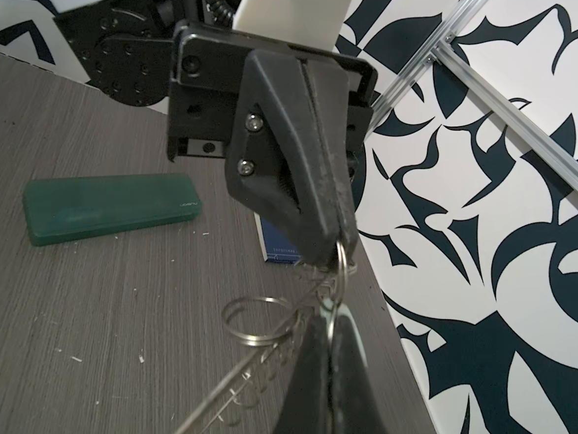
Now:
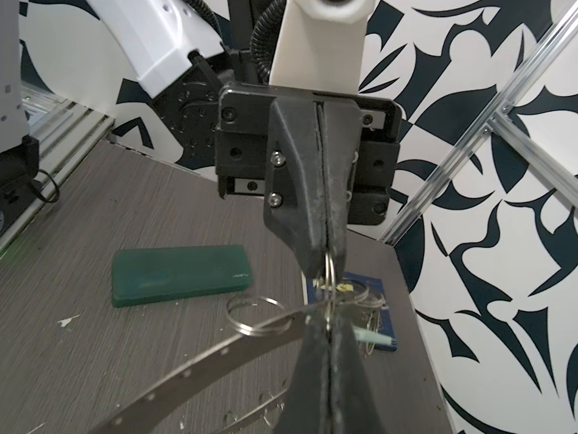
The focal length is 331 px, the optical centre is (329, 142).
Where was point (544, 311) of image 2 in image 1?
[475, 219]
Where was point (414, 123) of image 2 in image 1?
[363, 49]
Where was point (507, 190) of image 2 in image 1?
[447, 115]
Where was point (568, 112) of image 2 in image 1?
[505, 42]
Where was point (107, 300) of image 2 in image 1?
[23, 239]
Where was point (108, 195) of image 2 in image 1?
[0, 116]
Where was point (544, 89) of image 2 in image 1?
[485, 20]
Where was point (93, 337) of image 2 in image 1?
[11, 281]
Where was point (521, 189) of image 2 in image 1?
[459, 114]
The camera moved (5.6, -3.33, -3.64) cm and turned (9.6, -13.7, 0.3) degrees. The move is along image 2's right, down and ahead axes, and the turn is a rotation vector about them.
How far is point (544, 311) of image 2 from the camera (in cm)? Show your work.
Match in image 1: (475, 219)
Lens distortion: small, but non-square pixels can throw off triangulation
Depth ~ 54.2 cm
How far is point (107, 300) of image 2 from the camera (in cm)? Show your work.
Match in image 1: (23, 239)
Lens distortion: small, but non-square pixels can throw off triangulation
Depth ~ 43.5 cm
